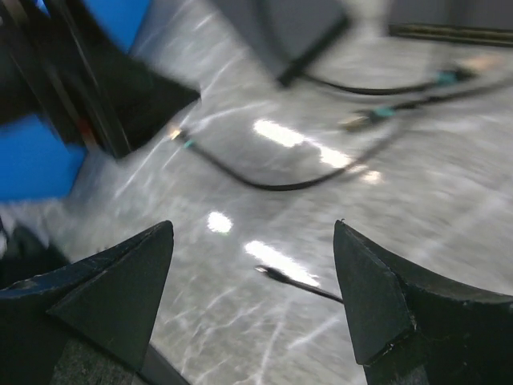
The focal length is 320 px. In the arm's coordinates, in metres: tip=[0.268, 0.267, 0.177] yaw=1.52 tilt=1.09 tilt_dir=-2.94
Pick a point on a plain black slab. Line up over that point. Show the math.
Plain black slab: at (307, 24)
Where the gripper would land: (334, 236)
Offset right in the picture ≈ -0.012 m
Offset up in the picture ≈ 0.206 m
Picture right, in the arm's axes = (cos(yaw), sin(yaw)) = (cos(1.52), sin(1.52)) = (0.051, 0.999)
Picture up, in the arm's axes = (-sin(yaw), cos(yaw)) = (-0.999, 0.051)
Move = offset right × picture right + offset up × picture up = -0.012 × (0.051, 0.999) + 0.206 × (-0.999, 0.051) = (-0.206, -0.001) m
New position = tip + move = (0.268, 0.267) + (-0.206, -0.001) = (0.062, 0.266) m
Length of the move = √((-0.206)² + (-0.001)²) = 0.206 m
Lined up before moving (within 0.02 m)? 0.206 ≥ 0.02, so no
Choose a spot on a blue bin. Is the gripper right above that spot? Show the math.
Blue bin: at (40, 168)
Where the gripper would land: (334, 236)
Offset right in the picture ≈ -0.357 m
Offset up in the picture ≈ 0.087 m
Picture right, in the arm's axes = (cos(yaw), sin(yaw)) = (cos(1.52), sin(1.52)) = (0.051, 0.999)
Picture up, in the arm's axes = (-sin(yaw), cos(yaw)) = (-0.999, 0.051)
Move = offset right × picture right + offset up × picture up = -0.357 × (0.051, 0.999) + 0.087 × (-0.999, 0.051) = (-0.105, -0.352) m
New position = tip + move = (0.268, 0.267) + (-0.105, -0.352) = (0.163, -0.085) m
Length of the move = √((-0.105)² + (-0.352)²) = 0.367 m
Lined up (within 0.02 m)? 0.367 ≥ 0.02, so no
